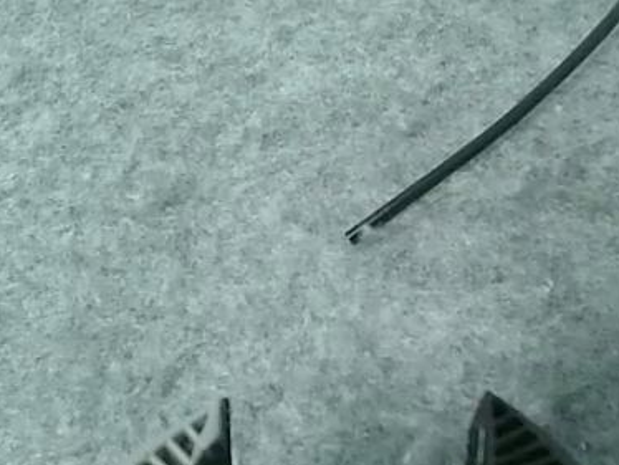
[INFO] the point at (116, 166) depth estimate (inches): 9
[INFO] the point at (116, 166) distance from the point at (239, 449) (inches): 4
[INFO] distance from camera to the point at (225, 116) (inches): 9
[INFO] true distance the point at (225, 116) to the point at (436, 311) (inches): 3
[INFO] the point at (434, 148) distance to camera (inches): 8
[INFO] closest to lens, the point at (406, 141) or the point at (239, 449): point at (239, 449)
